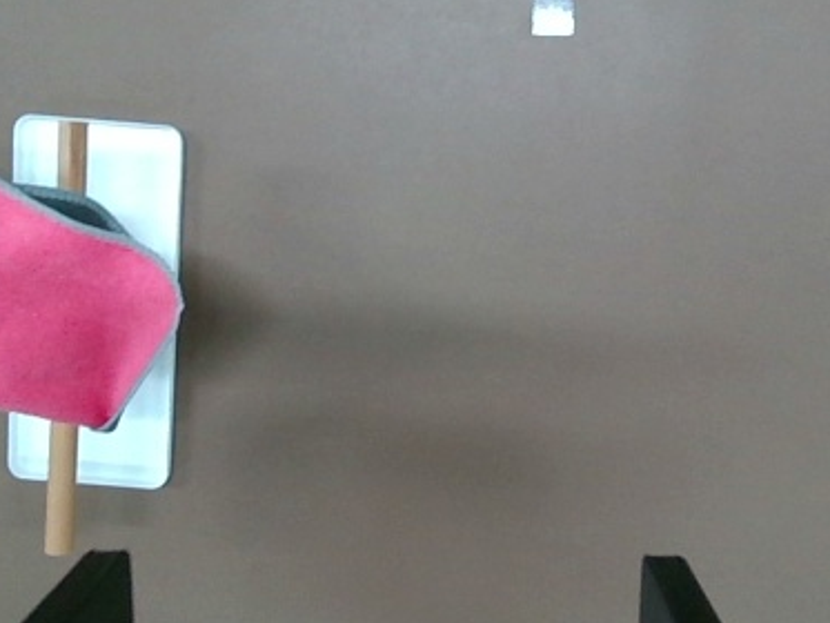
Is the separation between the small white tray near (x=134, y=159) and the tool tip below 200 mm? No
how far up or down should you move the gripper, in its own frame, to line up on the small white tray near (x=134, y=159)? Up 83 mm
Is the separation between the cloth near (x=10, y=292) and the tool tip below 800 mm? Yes
